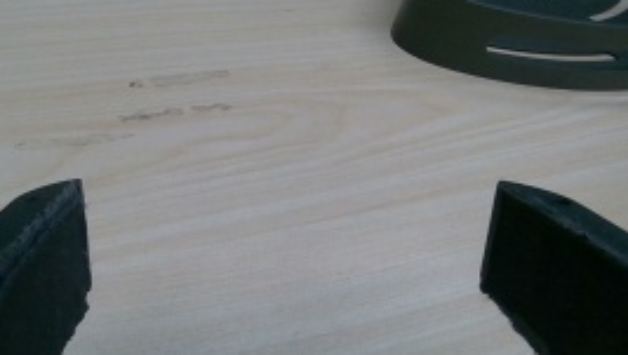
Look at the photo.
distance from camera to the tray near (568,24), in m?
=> 0.285 m
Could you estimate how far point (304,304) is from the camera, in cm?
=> 18.1 cm
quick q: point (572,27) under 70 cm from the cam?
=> yes
